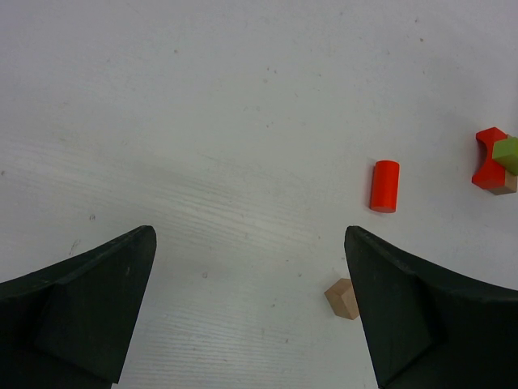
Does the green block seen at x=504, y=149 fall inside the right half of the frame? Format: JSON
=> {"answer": "yes"}
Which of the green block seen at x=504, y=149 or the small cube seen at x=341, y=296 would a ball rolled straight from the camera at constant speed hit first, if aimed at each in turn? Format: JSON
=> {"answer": "the small cube"}
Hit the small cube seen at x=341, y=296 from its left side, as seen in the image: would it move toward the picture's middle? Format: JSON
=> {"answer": "no"}
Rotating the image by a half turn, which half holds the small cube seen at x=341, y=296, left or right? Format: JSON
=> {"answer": "left"}
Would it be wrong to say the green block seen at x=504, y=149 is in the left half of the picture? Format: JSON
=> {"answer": "yes"}
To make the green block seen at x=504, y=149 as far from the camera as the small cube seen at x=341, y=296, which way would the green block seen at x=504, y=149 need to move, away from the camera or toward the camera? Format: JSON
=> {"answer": "toward the camera"}
